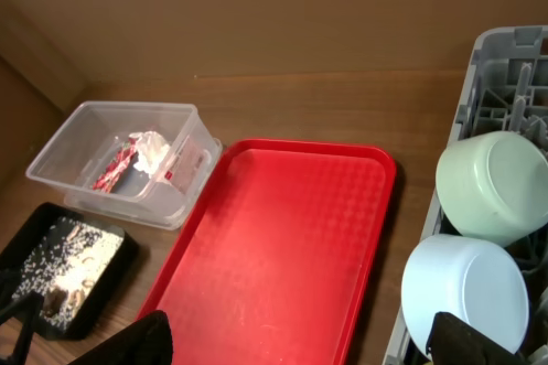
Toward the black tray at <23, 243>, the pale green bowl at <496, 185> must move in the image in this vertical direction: down.
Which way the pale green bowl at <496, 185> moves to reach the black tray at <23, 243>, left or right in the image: left.
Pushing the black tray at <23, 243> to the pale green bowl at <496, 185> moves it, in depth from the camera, closer
